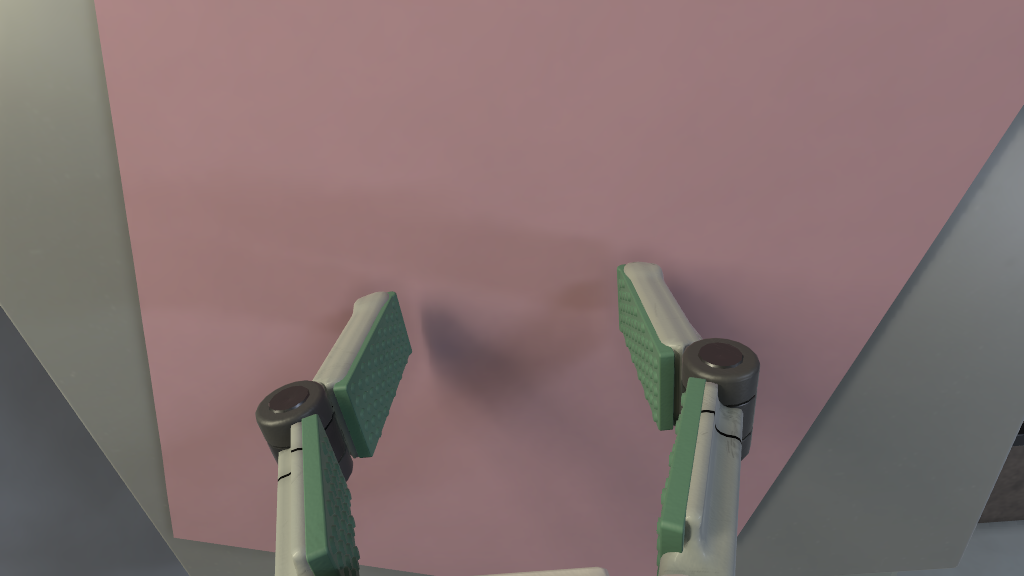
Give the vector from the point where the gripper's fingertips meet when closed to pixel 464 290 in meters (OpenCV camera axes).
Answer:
(-0.016, -0.011, 0.015)

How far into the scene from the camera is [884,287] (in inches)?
6.68

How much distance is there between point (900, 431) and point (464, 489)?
0.605ft

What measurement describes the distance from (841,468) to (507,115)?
0.20 m

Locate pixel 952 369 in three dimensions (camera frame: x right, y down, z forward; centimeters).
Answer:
(16.9, 3.1, 18.9)

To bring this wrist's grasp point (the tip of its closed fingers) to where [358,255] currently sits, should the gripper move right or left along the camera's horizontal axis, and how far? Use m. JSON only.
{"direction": "left", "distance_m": 0.051}

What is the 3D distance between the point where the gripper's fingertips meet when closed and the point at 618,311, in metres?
0.04

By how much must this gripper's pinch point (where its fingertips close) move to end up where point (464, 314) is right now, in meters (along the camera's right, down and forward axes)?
(-0.016, -0.002, 0.019)

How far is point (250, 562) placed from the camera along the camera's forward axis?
0.25m

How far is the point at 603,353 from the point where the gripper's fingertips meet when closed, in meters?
0.05

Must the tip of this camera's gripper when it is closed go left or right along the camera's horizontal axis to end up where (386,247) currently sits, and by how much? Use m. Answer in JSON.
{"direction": "left", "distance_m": 0.041}

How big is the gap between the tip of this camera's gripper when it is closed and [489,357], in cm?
3.2

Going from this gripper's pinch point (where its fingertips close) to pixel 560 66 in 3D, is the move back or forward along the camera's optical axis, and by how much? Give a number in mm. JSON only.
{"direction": "back", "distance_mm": 19}

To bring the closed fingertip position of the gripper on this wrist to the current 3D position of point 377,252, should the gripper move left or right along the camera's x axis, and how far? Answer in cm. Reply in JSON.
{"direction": "left", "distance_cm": 4.5}

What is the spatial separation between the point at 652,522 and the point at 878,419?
10.4 cm

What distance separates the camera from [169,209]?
161 mm

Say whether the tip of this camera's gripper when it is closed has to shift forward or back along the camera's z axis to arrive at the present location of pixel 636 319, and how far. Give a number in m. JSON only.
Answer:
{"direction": "back", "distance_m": 0.021}

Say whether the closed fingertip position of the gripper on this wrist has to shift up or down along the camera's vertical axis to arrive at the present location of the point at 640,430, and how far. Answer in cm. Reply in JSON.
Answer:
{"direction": "down", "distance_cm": 4.7}

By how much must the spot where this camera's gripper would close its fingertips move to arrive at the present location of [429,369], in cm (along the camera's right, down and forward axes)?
(-3.1, 2.0, 3.1)

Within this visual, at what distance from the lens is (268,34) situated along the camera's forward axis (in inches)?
5.38
